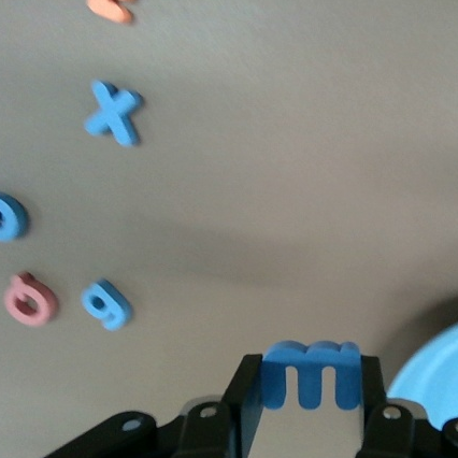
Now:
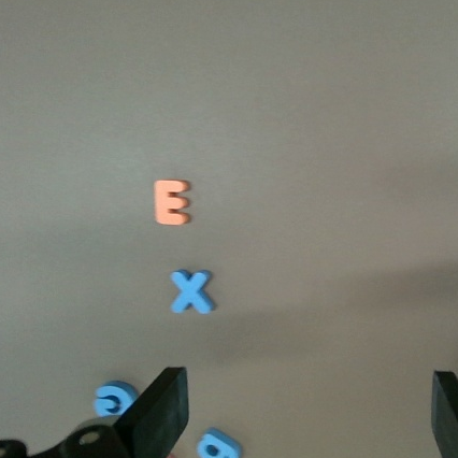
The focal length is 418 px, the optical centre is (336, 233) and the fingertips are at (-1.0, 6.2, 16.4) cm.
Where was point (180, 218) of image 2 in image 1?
[119, 13]
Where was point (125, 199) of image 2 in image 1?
out of view
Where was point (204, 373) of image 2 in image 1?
[111, 216]
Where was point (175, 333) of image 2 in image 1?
[84, 159]
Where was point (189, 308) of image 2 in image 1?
[106, 132]
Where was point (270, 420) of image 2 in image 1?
[171, 292]
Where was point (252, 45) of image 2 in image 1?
out of view
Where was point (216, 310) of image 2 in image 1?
[139, 147]
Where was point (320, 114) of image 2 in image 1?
out of view
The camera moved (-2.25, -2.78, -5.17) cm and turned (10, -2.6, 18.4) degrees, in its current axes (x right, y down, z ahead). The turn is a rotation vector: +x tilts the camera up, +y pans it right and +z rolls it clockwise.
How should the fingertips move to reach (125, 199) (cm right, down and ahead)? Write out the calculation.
Match in image 1: out of view, so can't triangulate
Depth by eye ≈ 30.4 cm
Right of the camera ≈ -15.5 cm
Down from the camera ≈ -2.5 cm
Offset = (right, down, depth) - fingertips = (-15.5, -2.5, 30.4) - (-1.0, 6.2, 16.4) = (-14.5, -8.7, 14.0) cm
If I closed now, would that point be between the fingertips? no
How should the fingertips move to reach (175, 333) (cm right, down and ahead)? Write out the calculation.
Match in image 1: (84, 159)
Lens distortion: small
Without the rotation = (84, 159) rotated by (-10, 2.6, -18.4) degrees = (110, 310)
Disparity in x = 110 - 175 = -65 px
Pixels from centre = 110 - 336 = -226 px
Depth = (focal length × move right - pixels from centre × move ahead) / disparity = (418 × (-2.25) - (-226) × (-5.17)) / (-65) = (-940.5 - 1168.42) / (-65) = -2108.92 / (-65) = 32.4 cm
Right of the camera = (x - centre x) × depth / focal length = (175 - 336) × 32.4 / 418 = -12.5 cm
Down from the camera = (y - centre y) × depth / focal length = (333 - 233) × 32.4 / 418 = 7.8 cm
Offset = (right, down, depth) - fingertips = (-12.5, 7.8, 32.4) - (-1.0, 6.2, 16.4) = (-11.5, 1.6, 16.0) cm
If I closed now, would that point be between the fingertips? no
